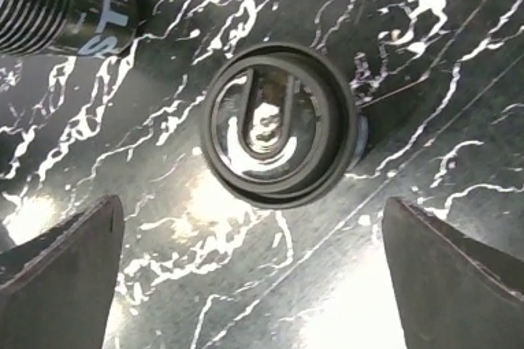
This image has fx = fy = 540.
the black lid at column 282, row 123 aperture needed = 82 millimetres.
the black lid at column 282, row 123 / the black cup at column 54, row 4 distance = 172 millimetres.
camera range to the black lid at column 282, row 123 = 270 millimetres.
